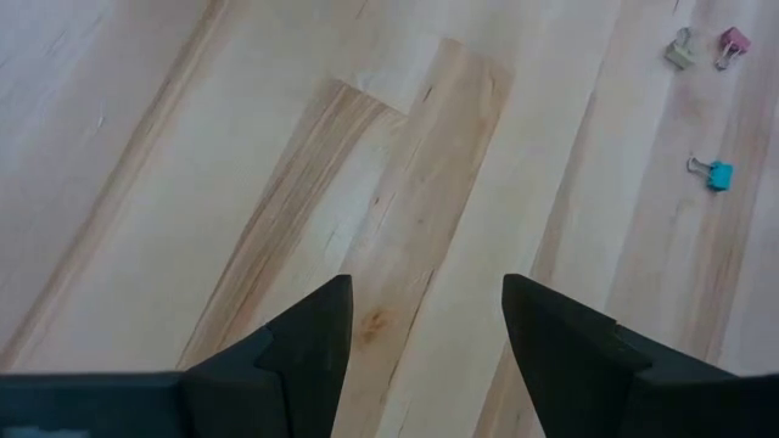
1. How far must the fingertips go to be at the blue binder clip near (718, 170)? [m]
0.218
